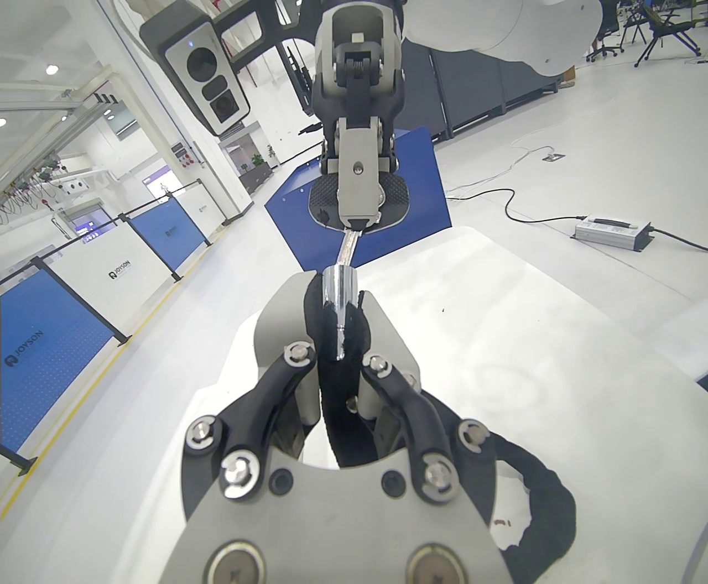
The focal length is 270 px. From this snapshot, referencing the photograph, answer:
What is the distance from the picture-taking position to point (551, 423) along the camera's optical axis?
234 mm

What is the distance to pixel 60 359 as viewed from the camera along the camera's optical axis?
7.500 feet

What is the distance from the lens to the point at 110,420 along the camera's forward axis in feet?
5.80

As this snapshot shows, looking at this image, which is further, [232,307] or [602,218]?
[232,307]

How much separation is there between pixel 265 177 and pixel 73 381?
6414 mm

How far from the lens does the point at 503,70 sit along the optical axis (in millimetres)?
3116

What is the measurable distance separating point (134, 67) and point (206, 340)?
5.14m

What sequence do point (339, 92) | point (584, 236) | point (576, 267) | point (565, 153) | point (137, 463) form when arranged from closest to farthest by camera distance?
point (339, 92) → point (576, 267) → point (584, 236) → point (137, 463) → point (565, 153)

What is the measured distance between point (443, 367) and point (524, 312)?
0.13 m

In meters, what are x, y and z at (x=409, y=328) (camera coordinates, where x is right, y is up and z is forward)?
(0.109, -0.050, 0.411)

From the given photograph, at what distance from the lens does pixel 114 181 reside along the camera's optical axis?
16.828ft

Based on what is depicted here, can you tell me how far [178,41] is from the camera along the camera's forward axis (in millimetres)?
127

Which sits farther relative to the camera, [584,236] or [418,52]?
[418,52]

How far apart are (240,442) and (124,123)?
23.779 feet

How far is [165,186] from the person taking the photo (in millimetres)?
5326

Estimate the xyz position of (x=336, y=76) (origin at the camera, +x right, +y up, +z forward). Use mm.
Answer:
(-1, 108, 125)

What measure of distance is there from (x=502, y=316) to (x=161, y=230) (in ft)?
16.44

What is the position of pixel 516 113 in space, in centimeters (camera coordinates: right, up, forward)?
(232.1, 239.4, 327.1)

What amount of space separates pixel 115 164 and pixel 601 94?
7.91 metres

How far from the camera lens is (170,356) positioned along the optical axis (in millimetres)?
2130

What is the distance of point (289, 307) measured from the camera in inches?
4.14

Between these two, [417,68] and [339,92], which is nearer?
[339,92]

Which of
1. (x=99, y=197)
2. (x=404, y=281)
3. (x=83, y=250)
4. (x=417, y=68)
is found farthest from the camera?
(x=99, y=197)
